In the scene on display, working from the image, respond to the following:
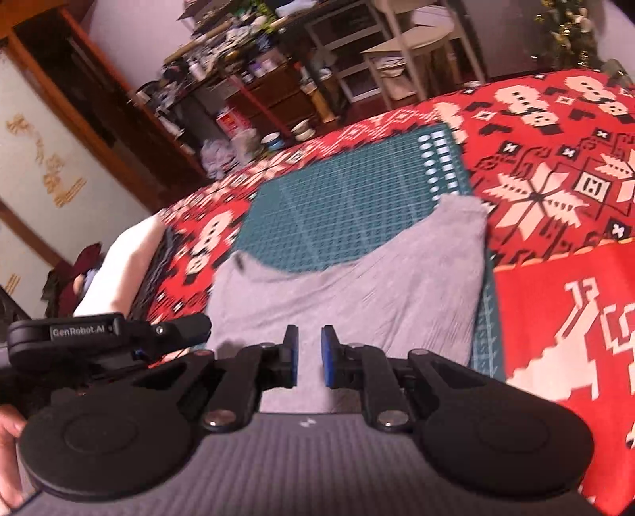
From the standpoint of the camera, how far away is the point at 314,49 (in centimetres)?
154.4

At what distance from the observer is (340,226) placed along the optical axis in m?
0.30

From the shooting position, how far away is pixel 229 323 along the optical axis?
25.1cm

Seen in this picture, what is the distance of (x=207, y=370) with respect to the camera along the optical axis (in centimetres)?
7.6

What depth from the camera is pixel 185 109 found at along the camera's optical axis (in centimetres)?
223.4

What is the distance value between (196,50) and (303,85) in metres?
0.91

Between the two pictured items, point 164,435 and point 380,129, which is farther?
point 380,129

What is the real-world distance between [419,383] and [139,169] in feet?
11.01

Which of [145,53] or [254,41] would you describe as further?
[145,53]

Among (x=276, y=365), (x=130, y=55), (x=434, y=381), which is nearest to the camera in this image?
(x=434, y=381)

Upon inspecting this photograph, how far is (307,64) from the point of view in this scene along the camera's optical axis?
1401mm

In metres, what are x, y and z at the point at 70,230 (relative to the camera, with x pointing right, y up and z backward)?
(-1.403, 0.179, -1.334)

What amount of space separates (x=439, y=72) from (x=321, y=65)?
718 mm

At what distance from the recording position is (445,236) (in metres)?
0.19

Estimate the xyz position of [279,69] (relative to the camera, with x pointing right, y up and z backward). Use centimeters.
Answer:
(-16.4, 118.0, -154.5)

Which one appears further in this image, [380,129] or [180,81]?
[180,81]

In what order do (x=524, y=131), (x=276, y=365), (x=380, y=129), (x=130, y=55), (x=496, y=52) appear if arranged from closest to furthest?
(x=276, y=365), (x=524, y=131), (x=380, y=129), (x=496, y=52), (x=130, y=55)

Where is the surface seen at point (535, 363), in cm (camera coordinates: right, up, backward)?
(13.7, -6.2, -12.9)

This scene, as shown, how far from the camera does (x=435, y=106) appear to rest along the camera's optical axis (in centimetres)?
35.1

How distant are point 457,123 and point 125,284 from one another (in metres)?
0.52

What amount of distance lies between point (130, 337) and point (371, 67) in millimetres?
1357

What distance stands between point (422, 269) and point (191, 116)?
2.71 metres

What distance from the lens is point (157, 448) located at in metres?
0.04
